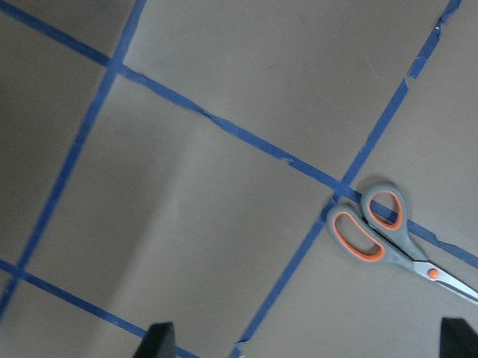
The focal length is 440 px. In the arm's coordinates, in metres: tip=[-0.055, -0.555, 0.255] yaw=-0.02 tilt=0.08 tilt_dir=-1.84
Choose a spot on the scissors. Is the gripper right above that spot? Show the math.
Scissors: at (396, 248)
Where the gripper would land: (290, 183)
Gap right in the picture: about 0.101 m
Gap up in the picture: about -0.065 m
Picture right, in the arm's axes = (cos(yaw), sin(yaw)) = (cos(-0.02), sin(-0.02)) = (1.000, -0.020)
Picture up, in the arm's axes = (-sin(yaw), cos(yaw)) = (0.020, 1.000)
Move = gap right * picture right + gap up * picture up = 0.101 * (1.000, -0.020) + (-0.065) * (0.020, 1.000) = (0.100, -0.067) m
Goal = tip + move = (-0.055, -0.555) + (0.100, -0.067) = (0.045, -0.622) m
Length of the move = sqrt(0.100^2 + (-0.067)^2) = 0.120 m
Lined up (within 0.02 m)? 0.120 >= 0.02, so no
